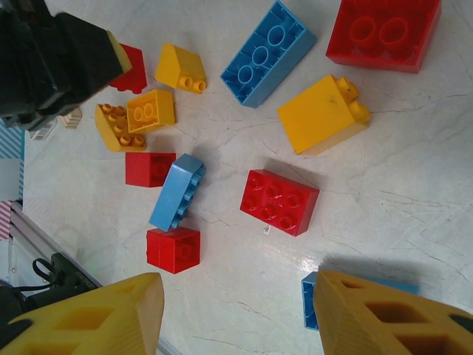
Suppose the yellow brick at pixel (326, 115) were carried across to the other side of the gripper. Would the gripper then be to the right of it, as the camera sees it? yes
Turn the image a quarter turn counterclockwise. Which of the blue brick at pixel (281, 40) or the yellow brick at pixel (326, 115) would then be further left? the blue brick
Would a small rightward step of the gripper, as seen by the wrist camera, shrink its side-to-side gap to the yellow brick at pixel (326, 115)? yes
